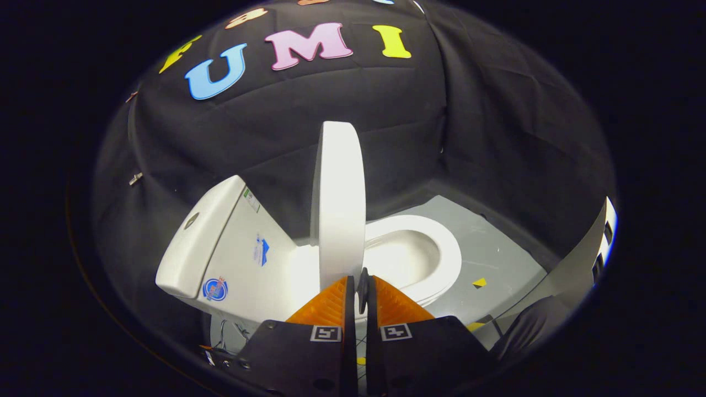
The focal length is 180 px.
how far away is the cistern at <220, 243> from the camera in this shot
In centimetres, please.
Roughly 24.1 cm from the viewpoint.
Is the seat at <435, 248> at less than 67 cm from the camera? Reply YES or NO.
YES
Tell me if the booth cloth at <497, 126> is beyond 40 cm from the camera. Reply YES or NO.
YES
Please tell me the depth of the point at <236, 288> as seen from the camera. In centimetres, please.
The point at <236, 288> sits about 22.1 cm away.
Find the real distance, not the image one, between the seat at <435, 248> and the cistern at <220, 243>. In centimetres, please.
Around 56.0 cm, point to point.
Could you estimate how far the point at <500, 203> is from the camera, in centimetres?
Estimated at 94.8 cm.
